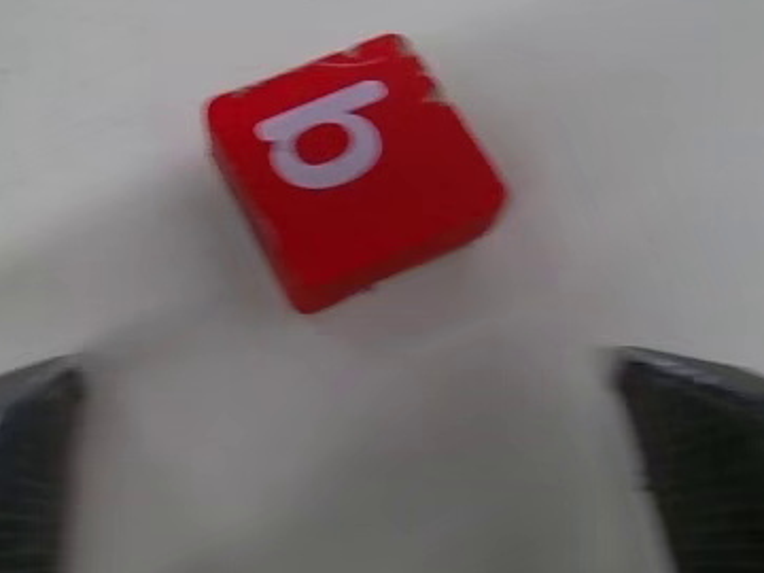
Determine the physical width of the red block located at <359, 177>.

0.030 m

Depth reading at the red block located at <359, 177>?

0.105 m

